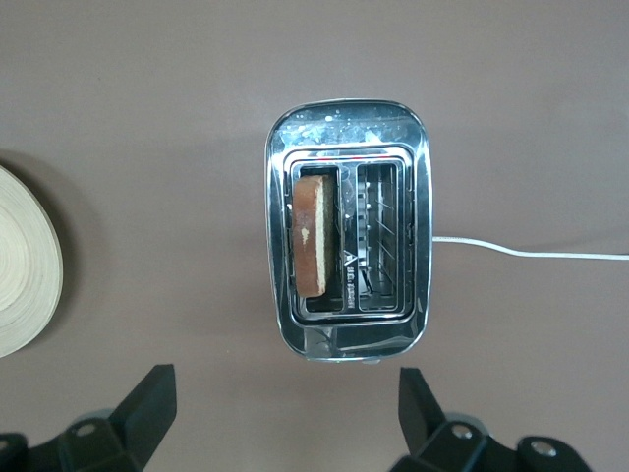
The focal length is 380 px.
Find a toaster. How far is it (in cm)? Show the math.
Location: (350, 191)
Opposite edges: (346, 99), (352, 359)
Span in the image = √((352 − 346)² + (359 − 99)²) = 260 px
Real span ≈ 24.7 cm
Depth = focal length × real span ÷ span in the image = 380 × 24.7 ÷ 260 = 36.1 cm
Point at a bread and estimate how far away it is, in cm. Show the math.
Location: (313, 191)
Opposite edges: (313, 175), (313, 296)
Span in the image = 296 − 175 = 121 px
Real span ≈ 10.3 cm
Depth = focal length × real span ÷ span in the image = 380 × 10.3 ÷ 121 = 32.3 cm
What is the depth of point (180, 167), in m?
0.523
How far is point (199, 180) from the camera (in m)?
0.526
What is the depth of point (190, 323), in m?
0.561
